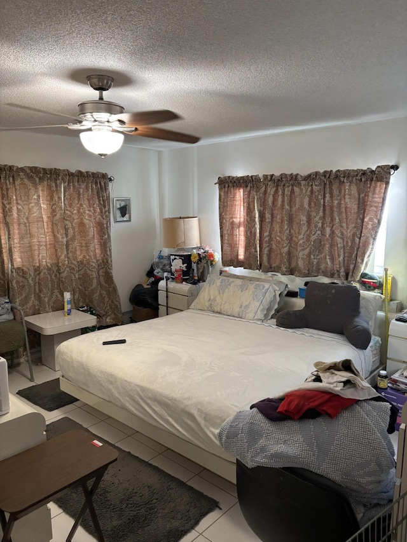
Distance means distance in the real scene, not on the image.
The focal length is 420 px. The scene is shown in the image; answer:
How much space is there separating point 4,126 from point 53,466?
3282mm

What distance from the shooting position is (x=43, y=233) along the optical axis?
15.0 feet

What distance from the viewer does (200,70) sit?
2.34 m

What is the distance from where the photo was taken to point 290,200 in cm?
441

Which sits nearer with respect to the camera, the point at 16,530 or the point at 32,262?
the point at 16,530

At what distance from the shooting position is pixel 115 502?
241 centimetres

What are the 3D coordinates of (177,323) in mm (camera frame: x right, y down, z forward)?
(-249, 504, 4023)

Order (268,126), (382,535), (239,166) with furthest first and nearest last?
(239,166)
(268,126)
(382,535)

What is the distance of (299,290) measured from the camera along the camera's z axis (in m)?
4.32

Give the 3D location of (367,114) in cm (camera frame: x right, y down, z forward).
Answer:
(139, -132, 353)

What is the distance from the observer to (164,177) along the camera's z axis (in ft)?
18.9

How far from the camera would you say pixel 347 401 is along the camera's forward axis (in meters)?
1.90

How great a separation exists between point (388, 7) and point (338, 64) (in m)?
0.64

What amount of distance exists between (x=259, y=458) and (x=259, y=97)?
230 cm

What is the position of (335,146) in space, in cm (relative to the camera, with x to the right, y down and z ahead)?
(129, -122, 408)

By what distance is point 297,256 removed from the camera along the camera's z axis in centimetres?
440

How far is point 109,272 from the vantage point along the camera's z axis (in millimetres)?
5195

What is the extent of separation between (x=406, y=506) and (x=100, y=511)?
1.69 meters

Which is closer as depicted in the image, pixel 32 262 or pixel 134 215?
pixel 32 262

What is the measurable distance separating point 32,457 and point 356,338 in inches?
97.9

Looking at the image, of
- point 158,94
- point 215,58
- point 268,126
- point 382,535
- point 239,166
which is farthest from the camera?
point 239,166

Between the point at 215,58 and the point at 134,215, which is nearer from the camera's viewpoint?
the point at 215,58

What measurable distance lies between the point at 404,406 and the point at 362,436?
17.0 inches
